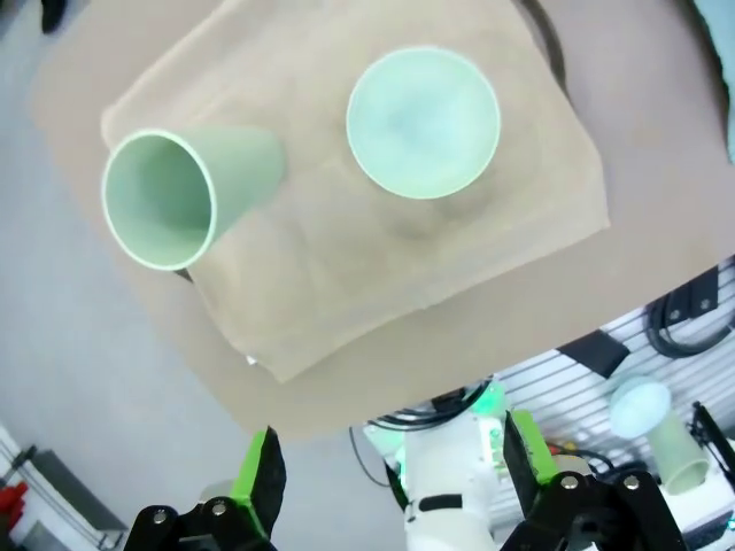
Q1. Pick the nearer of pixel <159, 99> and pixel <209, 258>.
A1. Pixel <159, 99>.

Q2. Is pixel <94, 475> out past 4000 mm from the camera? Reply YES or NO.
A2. NO.

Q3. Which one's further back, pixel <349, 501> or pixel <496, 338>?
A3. Pixel <349, 501>.

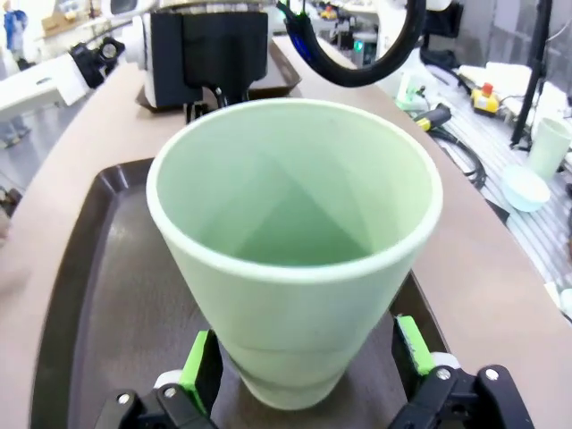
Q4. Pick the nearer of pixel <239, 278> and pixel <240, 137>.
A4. Pixel <239, 278>.

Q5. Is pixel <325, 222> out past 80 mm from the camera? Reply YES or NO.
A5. YES.

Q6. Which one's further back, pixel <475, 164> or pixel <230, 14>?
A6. Pixel <475, 164>.

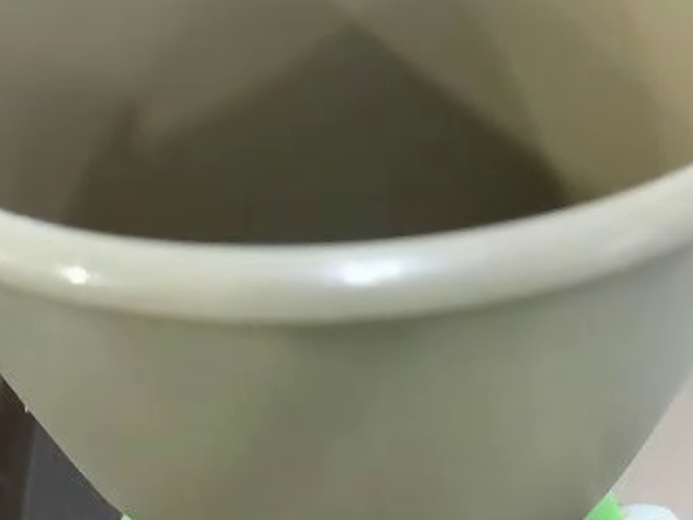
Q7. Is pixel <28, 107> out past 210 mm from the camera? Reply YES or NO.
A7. NO.

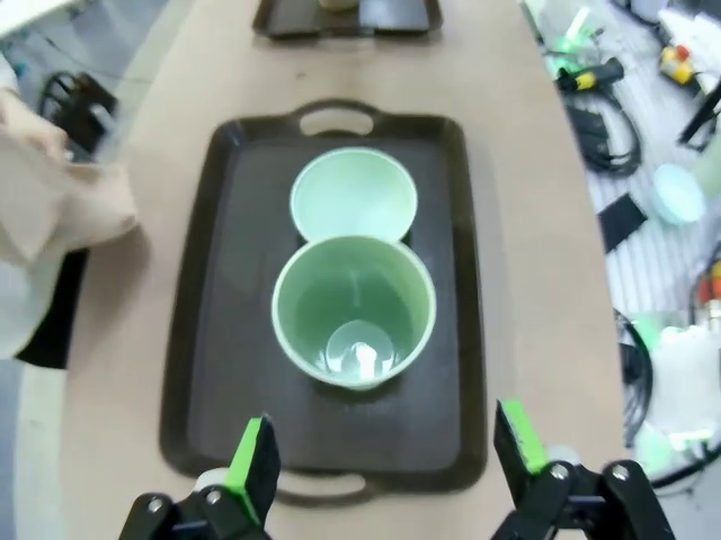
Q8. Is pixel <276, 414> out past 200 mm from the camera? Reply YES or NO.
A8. YES.

